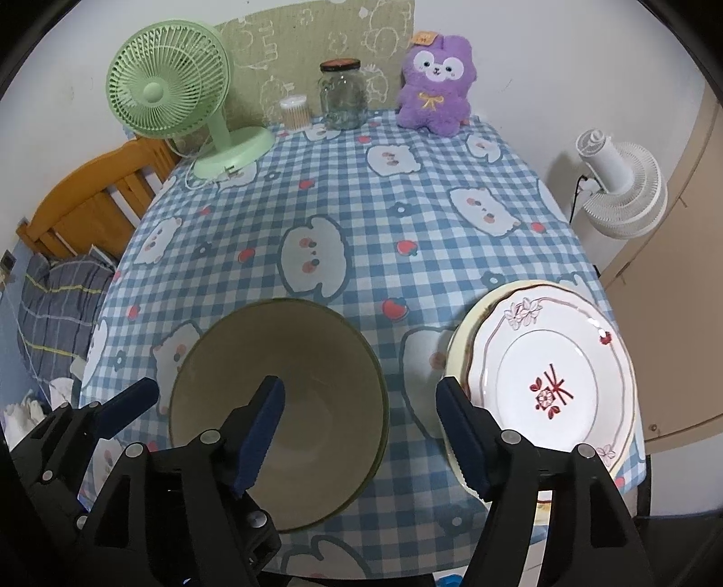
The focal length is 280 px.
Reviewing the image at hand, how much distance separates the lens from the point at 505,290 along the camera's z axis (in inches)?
8.50

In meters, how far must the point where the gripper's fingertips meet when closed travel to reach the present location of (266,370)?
0.06

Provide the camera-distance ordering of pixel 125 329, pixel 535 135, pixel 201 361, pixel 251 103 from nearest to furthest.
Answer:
pixel 201 361, pixel 125 329, pixel 251 103, pixel 535 135

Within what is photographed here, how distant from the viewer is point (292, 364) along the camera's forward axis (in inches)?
6.01

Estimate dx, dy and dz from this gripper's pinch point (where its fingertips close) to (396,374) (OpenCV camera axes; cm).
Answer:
(3.0, 1.8, 10.1)

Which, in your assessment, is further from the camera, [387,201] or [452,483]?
[387,201]

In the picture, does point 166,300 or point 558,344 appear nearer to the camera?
point 558,344

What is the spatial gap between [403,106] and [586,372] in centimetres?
50.2

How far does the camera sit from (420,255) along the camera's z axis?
0.951 feet

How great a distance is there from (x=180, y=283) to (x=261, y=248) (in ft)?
0.38

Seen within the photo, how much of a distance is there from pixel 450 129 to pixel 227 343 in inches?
19.56

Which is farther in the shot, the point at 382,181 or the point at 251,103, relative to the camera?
the point at 251,103

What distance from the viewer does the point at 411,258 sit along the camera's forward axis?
0.29m

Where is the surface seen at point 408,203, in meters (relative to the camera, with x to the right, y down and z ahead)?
(0.062, -0.135, 0.331)

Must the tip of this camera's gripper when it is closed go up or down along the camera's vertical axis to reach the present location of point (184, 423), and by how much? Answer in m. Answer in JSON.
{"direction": "down", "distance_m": 0.029}

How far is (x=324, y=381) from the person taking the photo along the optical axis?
144 millimetres

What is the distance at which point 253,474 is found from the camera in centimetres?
7.2

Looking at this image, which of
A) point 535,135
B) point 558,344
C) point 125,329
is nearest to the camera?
point 558,344

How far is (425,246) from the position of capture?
11.63 inches

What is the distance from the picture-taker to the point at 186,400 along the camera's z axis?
13.5 centimetres

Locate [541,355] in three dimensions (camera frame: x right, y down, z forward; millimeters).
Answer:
(156, 39, 200)

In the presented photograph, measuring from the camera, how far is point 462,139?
1.358 feet

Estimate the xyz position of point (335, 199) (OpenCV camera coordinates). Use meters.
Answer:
(-0.030, -0.144, 0.343)

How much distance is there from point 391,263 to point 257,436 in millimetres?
235

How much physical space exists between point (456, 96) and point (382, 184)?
0.803 ft

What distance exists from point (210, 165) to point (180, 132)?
0.10m

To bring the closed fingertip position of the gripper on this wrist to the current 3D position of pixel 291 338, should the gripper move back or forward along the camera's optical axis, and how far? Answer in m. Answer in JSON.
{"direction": "forward", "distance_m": 0.024}
